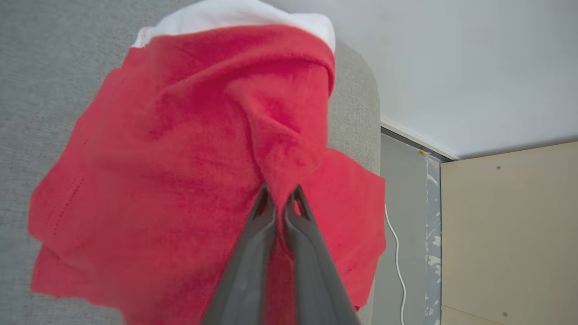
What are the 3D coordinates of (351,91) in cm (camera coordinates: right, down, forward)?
(9.0, -10.4, 33.8)

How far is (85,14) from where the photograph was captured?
181 mm

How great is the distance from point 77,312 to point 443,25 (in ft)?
2.01

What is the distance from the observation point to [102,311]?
145mm

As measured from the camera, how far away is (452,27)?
411 millimetres

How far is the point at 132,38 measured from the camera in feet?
0.64

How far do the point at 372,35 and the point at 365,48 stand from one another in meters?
0.03

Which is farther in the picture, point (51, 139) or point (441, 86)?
point (441, 86)

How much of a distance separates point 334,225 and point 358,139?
0.16 m

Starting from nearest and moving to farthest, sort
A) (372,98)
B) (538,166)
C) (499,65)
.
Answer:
(372,98)
(499,65)
(538,166)

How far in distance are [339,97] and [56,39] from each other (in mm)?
288

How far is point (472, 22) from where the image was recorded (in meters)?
0.40

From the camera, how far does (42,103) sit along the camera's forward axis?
0.15 meters

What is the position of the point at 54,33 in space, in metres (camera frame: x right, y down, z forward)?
(-0.178, -0.099, 0.167)

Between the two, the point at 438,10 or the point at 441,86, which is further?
the point at 441,86

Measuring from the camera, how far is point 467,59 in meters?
0.46

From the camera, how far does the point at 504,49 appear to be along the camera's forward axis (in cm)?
42.8

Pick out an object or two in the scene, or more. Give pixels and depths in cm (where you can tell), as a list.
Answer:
- pale wooden panel (513,236)
- red garment (178,158)
- white cable (397,256)
- white wall (453,57): 46.5 cm
